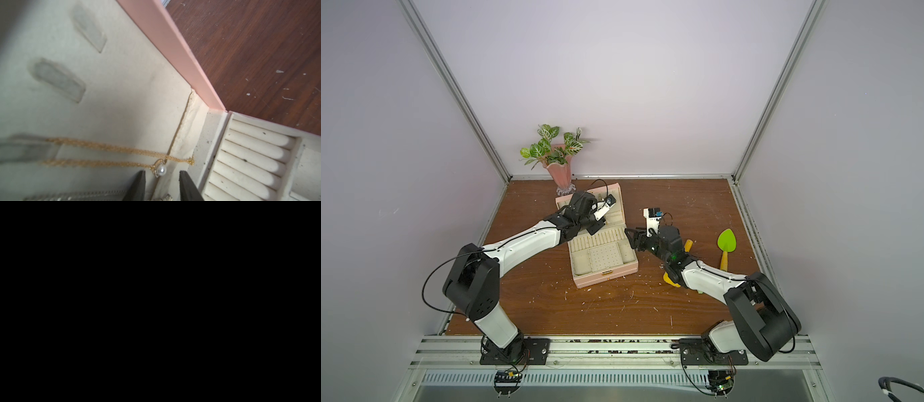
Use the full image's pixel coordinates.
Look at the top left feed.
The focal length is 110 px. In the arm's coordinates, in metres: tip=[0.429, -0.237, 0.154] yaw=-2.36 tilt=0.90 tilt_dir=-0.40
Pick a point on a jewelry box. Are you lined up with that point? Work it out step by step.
Jewelry box: at (173, 43)
Going straight down, the gripper lands at: (163, 169)
Error right in the picture ≈ 0.031 m
Error up in the picture ≈ 0.074 m
Picture right, in the arm's axes = (cos(yaw), sin(yaw)) = (cos(-2.36), sin(-2.36)) = (-0.710, -0.704)
Picture up, in the arm's axes = (-sin(yaw), cos(yaw)) = (0.704, -0.710)
Move = error right * picture right + error up * picture up = 0.031 * (-0.710, -0.704) + 0.074 * (0.704, -0.710) = (0.030, -0.074) m
New position = tip + move = (0.429, -0.237) + (0.030, -0.074) = (0.459, -0.311) m
Length of the move = sqrt(0.030^2 + (-0.074)^2) = 0.080 m
Lined up (within 0.02 m)? 0.080 >= 0.02, so no
